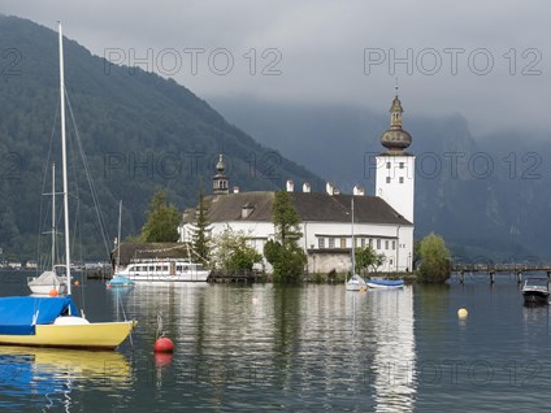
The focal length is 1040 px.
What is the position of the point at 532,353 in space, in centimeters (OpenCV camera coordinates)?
(1450, 834, 5965)

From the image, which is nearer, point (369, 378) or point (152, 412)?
point (152, 412)

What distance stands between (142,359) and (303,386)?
11.5m

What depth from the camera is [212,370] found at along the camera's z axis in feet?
155

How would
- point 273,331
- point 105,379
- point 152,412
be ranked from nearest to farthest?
1. point 152,412
2. point 105,379
3. point 273,331

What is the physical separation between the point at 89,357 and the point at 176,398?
13.0 m

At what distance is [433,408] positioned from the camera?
126ft

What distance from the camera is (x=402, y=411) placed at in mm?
37706

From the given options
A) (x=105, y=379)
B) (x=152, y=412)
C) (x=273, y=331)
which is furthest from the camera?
(x=273, y=331)

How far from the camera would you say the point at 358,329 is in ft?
240

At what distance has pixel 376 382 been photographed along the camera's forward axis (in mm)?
44859

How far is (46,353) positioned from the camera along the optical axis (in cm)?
5250

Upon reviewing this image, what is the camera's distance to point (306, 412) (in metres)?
36.8

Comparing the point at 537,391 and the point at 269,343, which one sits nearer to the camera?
the point at 537,391

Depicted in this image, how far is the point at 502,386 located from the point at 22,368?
21.3m

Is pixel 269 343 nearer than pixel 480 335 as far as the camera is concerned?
Yes

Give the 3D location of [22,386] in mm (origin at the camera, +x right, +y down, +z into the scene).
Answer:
(-10159, 7240, 41554)

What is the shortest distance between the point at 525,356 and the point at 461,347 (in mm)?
5107

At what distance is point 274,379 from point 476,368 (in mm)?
11892

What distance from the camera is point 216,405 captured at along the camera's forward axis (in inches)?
1488

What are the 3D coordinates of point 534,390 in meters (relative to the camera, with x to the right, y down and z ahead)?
(10.81, 7.68, 44.04)

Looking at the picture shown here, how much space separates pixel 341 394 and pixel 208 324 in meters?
35.1

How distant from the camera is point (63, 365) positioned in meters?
48.1
